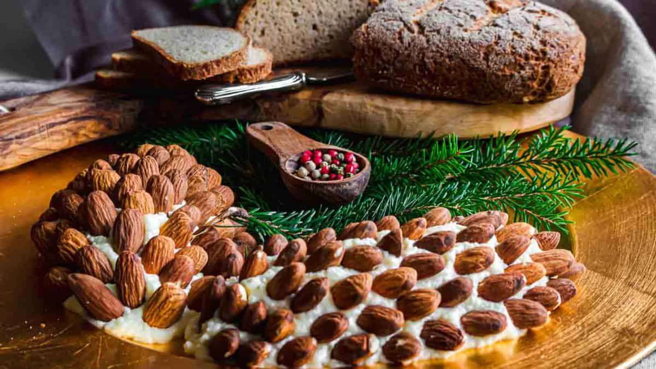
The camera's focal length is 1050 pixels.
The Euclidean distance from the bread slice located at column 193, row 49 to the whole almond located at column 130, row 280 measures 24 cm.
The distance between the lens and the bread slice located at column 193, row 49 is 68 cm.
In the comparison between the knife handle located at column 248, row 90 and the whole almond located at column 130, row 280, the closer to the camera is the whole almond.
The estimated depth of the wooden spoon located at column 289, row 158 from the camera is 60 cm.
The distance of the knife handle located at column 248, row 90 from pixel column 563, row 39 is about 20 cm.
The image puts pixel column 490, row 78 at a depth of 64 cm.
